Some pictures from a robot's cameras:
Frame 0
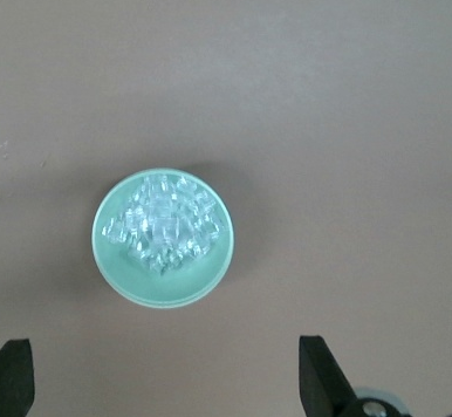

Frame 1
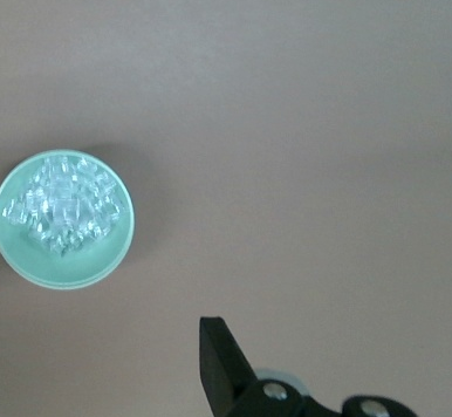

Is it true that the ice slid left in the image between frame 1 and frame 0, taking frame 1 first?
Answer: No
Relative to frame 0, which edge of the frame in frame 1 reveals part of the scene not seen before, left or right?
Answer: Right
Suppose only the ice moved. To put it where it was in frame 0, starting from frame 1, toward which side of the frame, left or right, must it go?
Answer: Right
